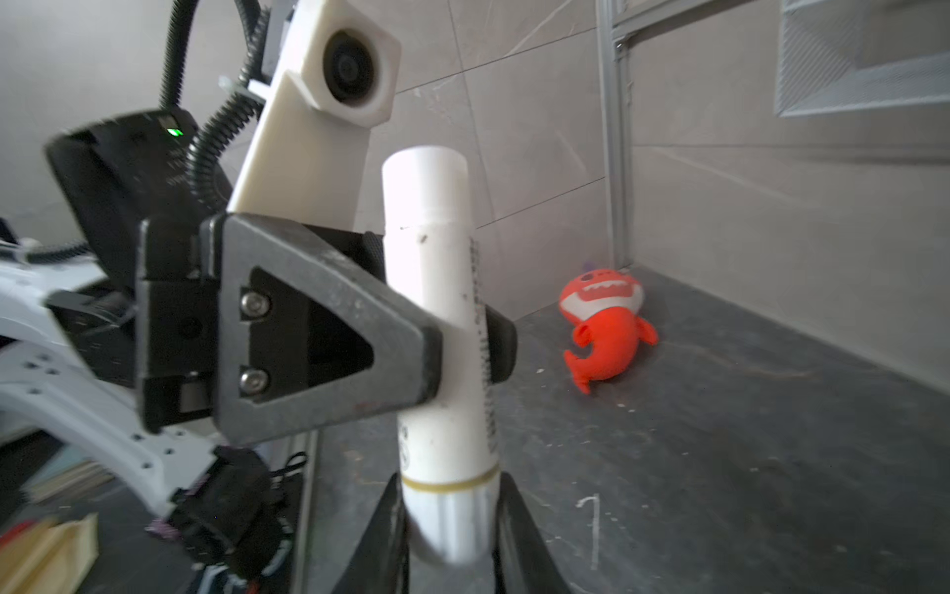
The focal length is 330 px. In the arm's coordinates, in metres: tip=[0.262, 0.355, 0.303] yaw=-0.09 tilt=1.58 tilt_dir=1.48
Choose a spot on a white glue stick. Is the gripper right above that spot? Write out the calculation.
White glue stick: pixel (432, 258)
Where the gripper would land: (450, 487)
Offset right in the image ≈ 0.009 m (measured parallel to the ground, though from here the point appears left of the landing spot)
Offset up in the image ≈ 0.009 m
Image right, in the arm's axes = (cos(yaw), sin(yaw)) = (cos(-0.09), sin(-0.09)) = (0.996, -0.090)
Image up, in the arm's axes = (-sin(yaw), cos(yaw)) = (0.090, 0.996)
Move = offset right * image right + offset up * image up = 0.009 * (0.996, -0.090) + 0.009 * (0.090, 0.996) = (0.010, 0.008) m
Goal = tip + move = (0.262, 0.355) + (0.010, 0.008) = (0.272, 0.363) m
Distance to move = sqrt(0.010^2 + 0.008^2) = 0.013 m
Lined up (within 0.02 m)? 0.013 < 0.02, so yes
